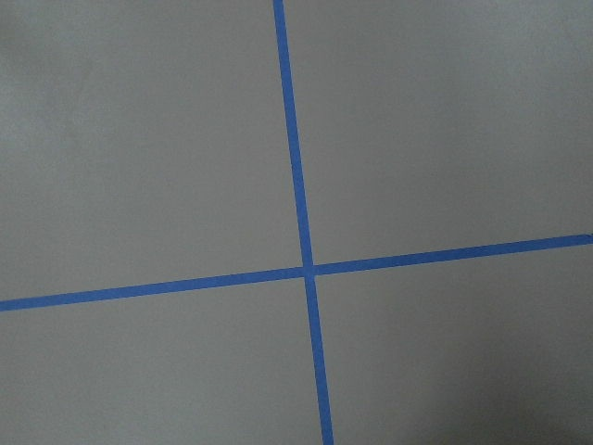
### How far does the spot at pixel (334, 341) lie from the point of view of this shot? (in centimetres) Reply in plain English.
The spot at pixel (334, 341) sits 40.7 centimetres from the camera.

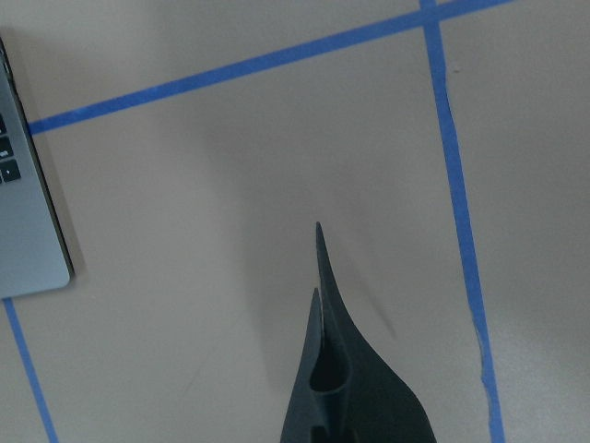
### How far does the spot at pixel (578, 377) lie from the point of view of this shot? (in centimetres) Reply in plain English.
The spot at pixel (578, 377) sits 30.1 centimetres from the camera.

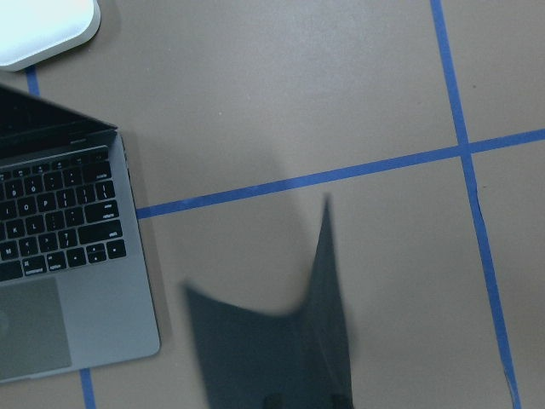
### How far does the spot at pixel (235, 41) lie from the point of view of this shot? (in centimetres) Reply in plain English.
The spot at pixel (235, 41) sits 37.7 centimetres from the camera.

